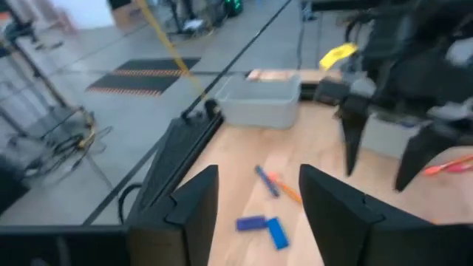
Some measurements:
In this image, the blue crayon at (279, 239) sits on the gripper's right.
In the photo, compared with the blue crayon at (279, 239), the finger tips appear higher.
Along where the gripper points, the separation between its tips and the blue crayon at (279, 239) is 8 inches.
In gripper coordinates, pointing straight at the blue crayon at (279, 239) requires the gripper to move down.
